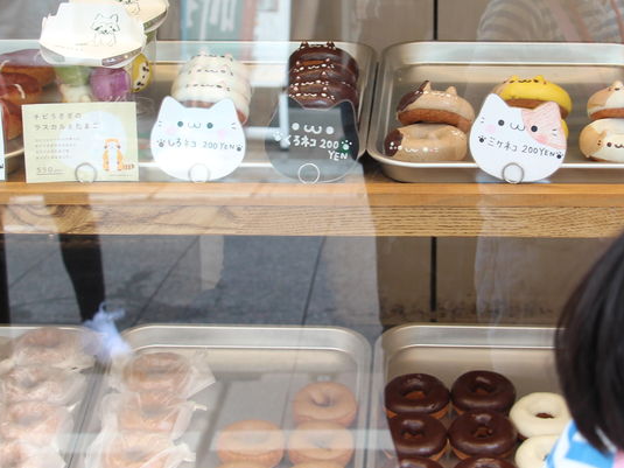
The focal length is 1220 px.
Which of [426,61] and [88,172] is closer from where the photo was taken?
[88,172]

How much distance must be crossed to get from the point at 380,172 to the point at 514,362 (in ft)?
1.77

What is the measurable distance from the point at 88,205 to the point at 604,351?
0.73 metres

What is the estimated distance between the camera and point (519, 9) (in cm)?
163

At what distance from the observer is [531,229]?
131 centimetres

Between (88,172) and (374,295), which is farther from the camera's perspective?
(374,295)

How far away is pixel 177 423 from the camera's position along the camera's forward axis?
172 centimetres

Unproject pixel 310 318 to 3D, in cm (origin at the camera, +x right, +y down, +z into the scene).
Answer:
(0, 13, 183)

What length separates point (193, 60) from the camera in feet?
5.05

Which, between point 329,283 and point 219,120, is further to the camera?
point 329,283

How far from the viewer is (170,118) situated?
4.63 ft

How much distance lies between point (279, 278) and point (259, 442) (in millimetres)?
274

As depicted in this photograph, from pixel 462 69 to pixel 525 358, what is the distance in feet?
1.49

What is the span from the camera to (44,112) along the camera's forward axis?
4.56 ft

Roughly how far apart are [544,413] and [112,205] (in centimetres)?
69

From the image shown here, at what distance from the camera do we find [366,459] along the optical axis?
165cm

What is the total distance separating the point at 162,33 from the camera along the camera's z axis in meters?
1.65

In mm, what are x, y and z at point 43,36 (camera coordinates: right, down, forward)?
(-325, -239, 1481)

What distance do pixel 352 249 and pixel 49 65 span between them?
0.49 m

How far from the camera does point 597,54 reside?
158 centimetres

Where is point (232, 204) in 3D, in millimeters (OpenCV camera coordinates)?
(-87, -32, 1345)
